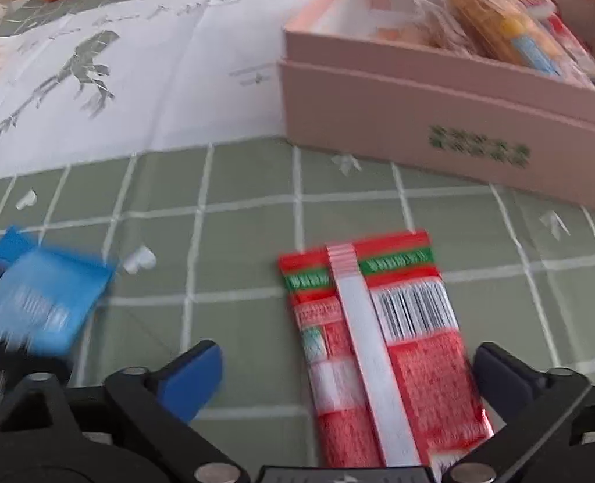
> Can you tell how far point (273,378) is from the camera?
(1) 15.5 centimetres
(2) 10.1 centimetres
1
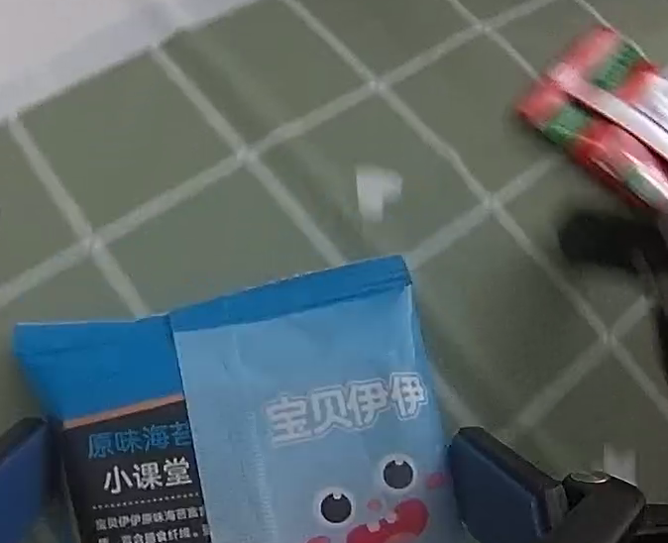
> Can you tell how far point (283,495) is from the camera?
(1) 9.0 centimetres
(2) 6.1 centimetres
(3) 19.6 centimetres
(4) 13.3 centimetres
4
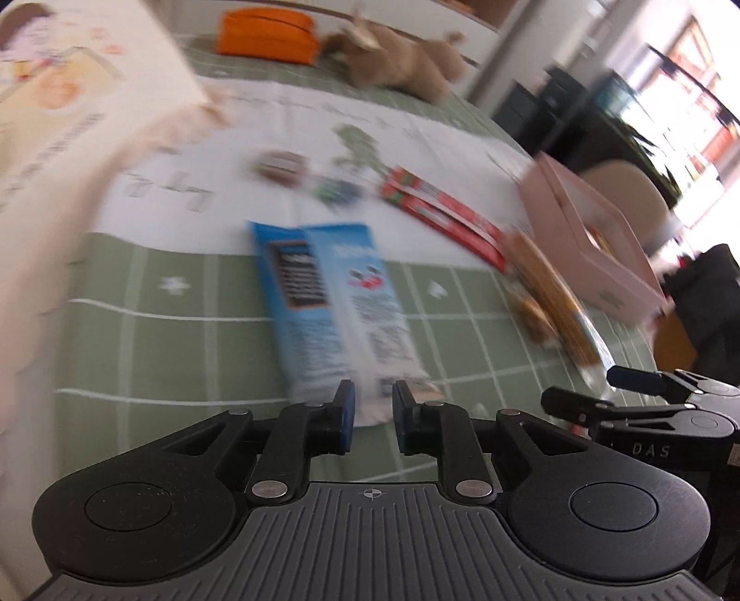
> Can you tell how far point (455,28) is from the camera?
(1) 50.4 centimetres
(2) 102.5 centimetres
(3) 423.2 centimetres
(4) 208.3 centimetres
2
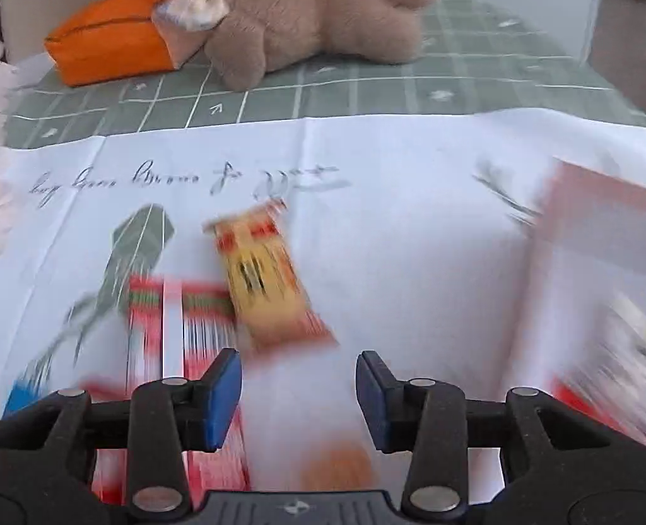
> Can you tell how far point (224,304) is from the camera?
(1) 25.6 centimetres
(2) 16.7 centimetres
1
